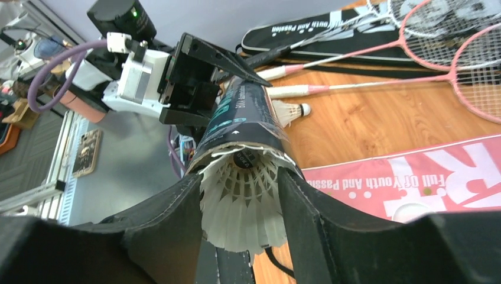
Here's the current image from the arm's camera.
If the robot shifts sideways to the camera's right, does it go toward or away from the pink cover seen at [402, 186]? toward
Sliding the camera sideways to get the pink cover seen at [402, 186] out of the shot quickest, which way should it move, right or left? left
